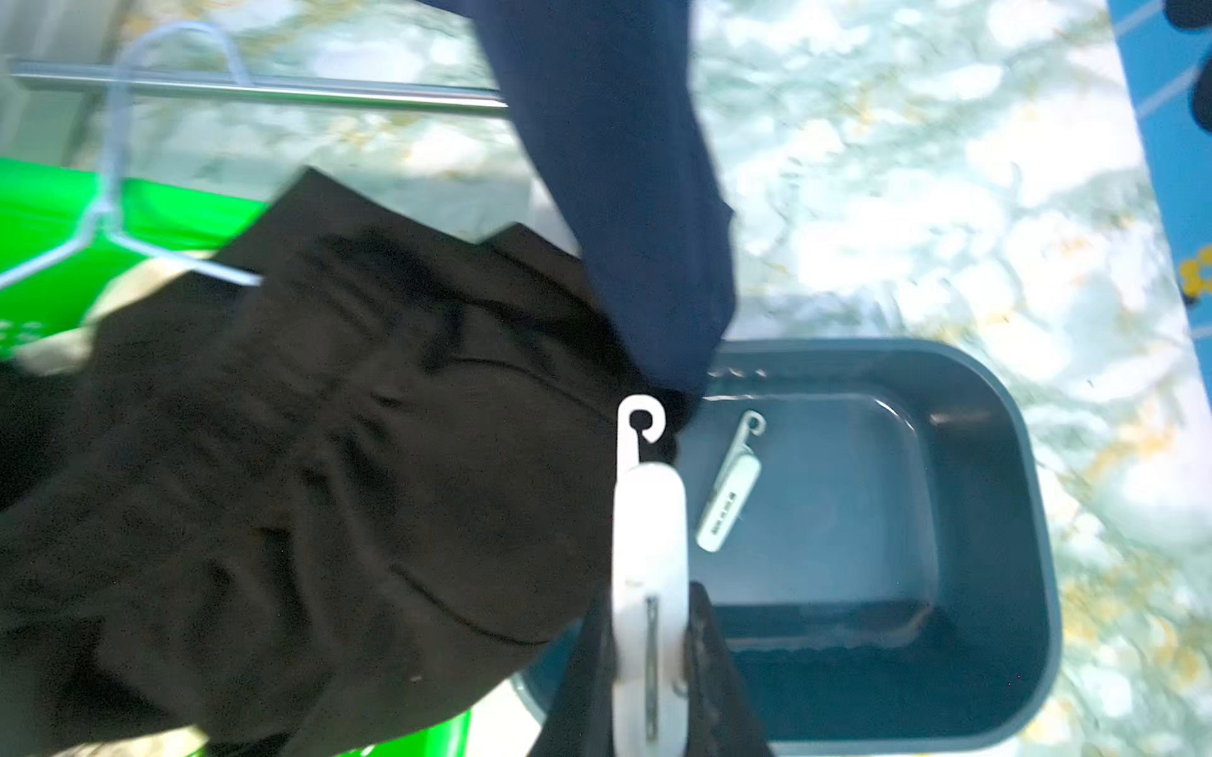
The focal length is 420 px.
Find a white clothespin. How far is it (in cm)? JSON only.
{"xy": [650, 581], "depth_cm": 7.6}
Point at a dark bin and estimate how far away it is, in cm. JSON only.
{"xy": [877, 579], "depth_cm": 24.6}
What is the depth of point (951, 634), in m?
0.226
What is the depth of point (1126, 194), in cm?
29.4
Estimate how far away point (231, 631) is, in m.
0.127
